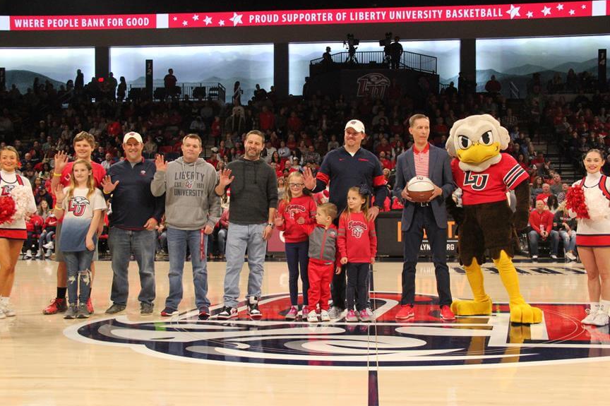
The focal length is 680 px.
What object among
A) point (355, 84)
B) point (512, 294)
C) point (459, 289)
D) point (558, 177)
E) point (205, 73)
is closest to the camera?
point (512, 294)

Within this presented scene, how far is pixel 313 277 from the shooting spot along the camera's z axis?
20.2 feet

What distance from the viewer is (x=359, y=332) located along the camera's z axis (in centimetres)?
558

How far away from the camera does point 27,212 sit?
6576 millimetres

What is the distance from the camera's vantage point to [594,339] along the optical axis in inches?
209

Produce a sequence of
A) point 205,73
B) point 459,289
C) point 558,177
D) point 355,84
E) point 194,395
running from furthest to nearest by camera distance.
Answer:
point 205,73
point 355,84
point 558,177
point 459,289
point 194,395

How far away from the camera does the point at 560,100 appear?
2024 cm

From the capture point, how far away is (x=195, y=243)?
21.2 ft

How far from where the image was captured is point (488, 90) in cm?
2154

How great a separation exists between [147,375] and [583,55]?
930 inches

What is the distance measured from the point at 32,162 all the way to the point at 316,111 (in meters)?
7.97

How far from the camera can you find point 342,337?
212 inches

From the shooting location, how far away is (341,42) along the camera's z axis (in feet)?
78.1

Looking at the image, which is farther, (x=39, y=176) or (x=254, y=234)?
(x=39, y=176)

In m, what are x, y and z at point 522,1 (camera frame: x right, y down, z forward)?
(6.51, -6.03, 20.44)

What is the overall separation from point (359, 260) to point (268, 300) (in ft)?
5.51

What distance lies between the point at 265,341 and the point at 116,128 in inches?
610

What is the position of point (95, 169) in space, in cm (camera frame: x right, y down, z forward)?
(-208, -33, 679)

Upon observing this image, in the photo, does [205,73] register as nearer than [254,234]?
No

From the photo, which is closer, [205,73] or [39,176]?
[39,176]

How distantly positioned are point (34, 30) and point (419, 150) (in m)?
17.2

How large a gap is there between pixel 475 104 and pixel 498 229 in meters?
14.7

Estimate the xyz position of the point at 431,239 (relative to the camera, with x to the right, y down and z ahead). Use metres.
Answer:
(1.17, 0.33, 6.30)
